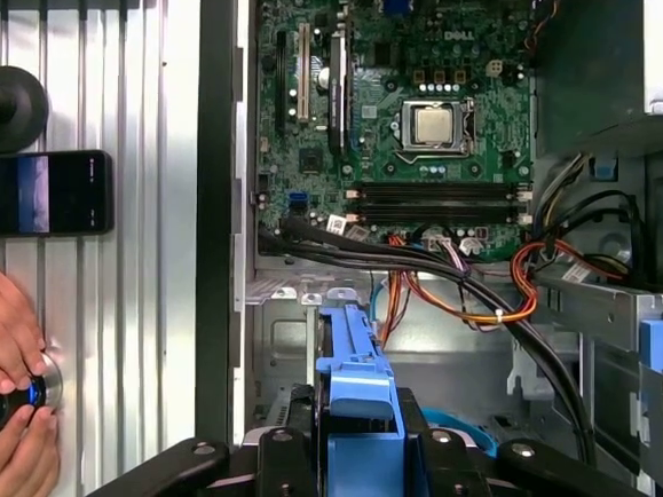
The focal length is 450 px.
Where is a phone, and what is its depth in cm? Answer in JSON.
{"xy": [52, 192], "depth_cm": 42.0}
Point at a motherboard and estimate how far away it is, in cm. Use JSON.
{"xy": [395, 95], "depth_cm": 40.7}
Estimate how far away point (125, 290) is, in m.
0.430
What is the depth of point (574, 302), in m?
0.325
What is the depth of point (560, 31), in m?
0.364
